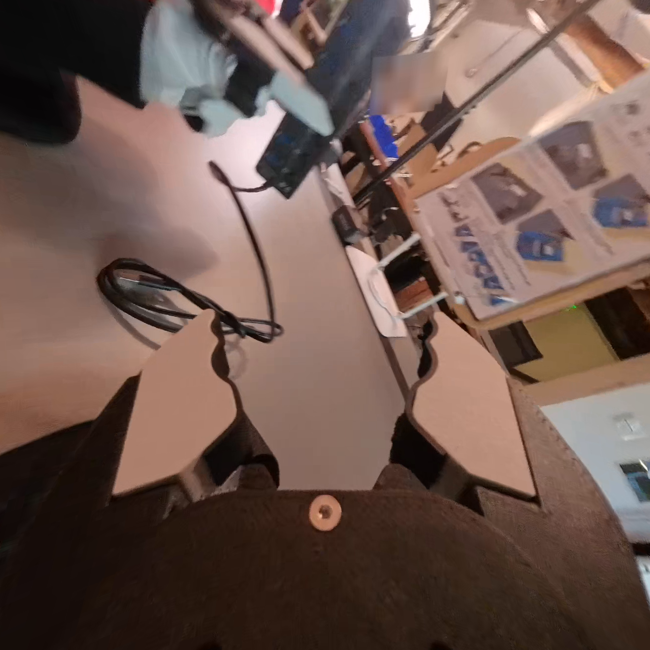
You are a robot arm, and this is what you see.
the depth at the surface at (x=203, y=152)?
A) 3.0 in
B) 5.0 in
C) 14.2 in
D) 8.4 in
C
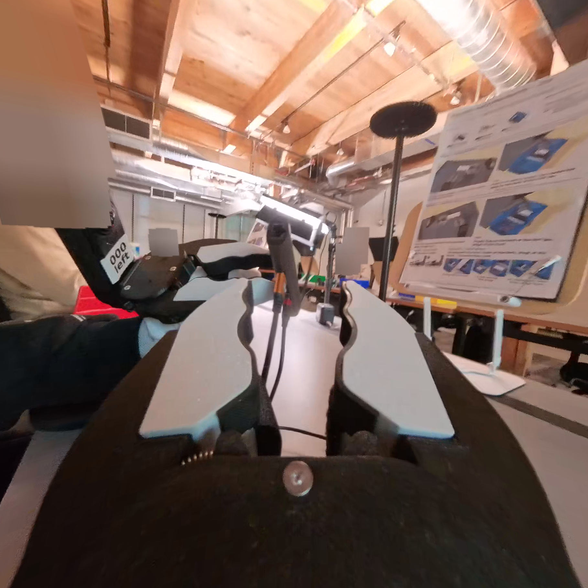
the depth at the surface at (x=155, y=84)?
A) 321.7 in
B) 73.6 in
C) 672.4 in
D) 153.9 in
D
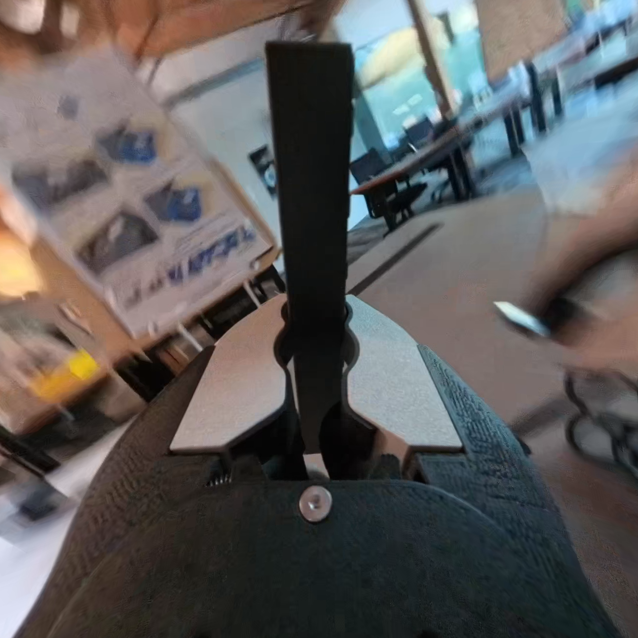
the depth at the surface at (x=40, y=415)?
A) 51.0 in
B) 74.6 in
A
